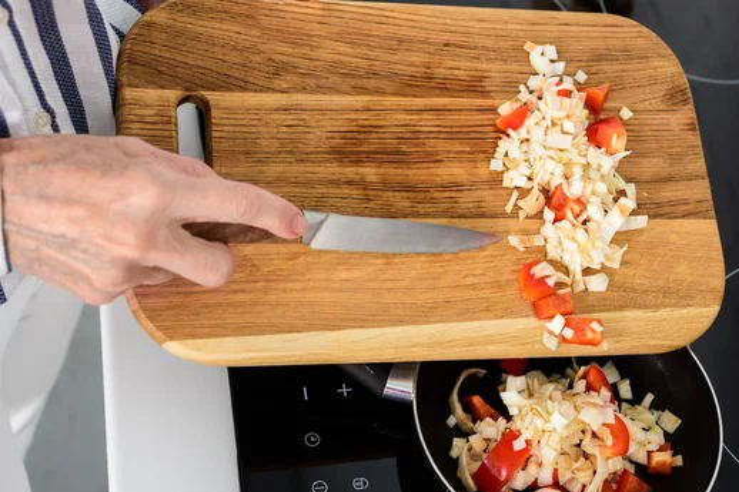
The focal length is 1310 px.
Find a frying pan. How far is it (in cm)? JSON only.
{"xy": [644, 377], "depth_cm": 93.4}
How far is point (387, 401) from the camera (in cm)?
90.6
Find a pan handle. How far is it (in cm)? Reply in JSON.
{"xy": [387, 378], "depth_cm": 89.9}
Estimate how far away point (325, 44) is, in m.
0.947
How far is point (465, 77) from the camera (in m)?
0.963
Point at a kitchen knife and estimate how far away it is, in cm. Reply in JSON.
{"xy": [388, 236], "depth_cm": 87.8}
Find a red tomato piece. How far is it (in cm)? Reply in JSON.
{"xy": [501, 464], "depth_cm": 84.9}
